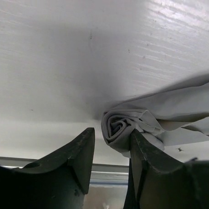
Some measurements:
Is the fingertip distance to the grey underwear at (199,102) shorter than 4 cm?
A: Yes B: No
B
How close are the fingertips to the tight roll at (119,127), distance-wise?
1.0 cm
